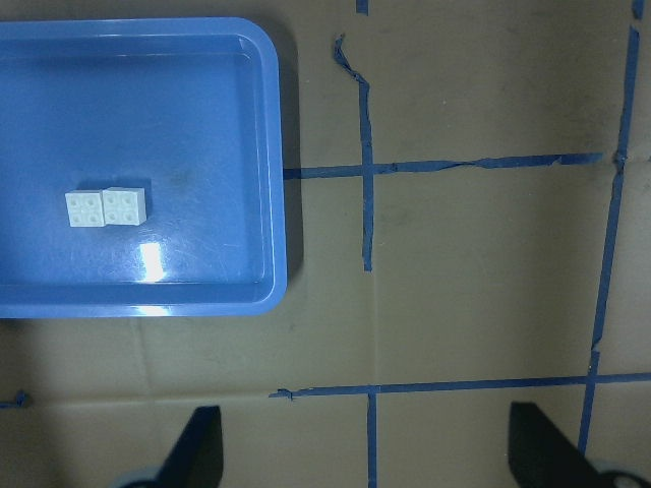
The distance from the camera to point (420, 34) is 41 cm.
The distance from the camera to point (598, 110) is 43 cm.
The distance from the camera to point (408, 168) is 45 cm.
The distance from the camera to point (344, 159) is 44 cm.
